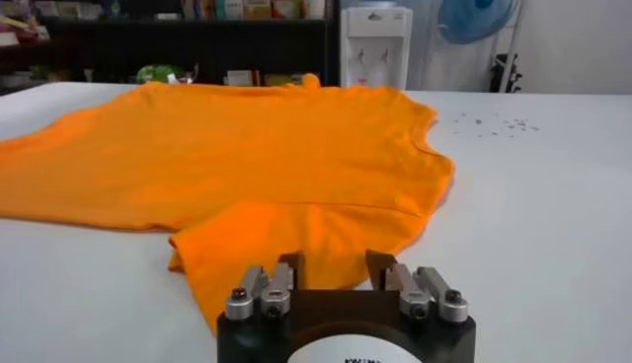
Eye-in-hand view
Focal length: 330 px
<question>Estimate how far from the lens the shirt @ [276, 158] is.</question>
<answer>382 mm.</answer>
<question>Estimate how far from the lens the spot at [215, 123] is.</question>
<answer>478 mm.</answer>
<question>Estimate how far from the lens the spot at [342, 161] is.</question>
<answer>371 mm.</answer>
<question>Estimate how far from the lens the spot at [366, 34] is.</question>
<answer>1365 mm.</answer>
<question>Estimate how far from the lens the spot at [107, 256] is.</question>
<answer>247 mm.</answer>
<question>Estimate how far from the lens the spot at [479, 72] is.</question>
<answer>1699 mm.</answer>
